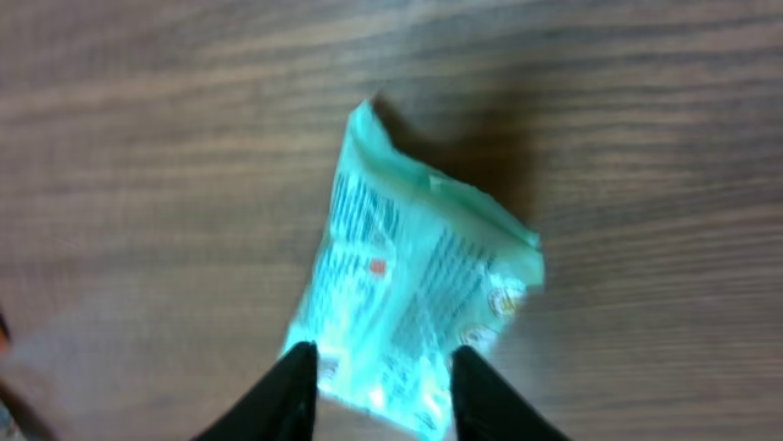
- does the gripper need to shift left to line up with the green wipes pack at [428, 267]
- no
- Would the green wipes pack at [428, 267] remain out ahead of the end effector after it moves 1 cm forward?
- yes
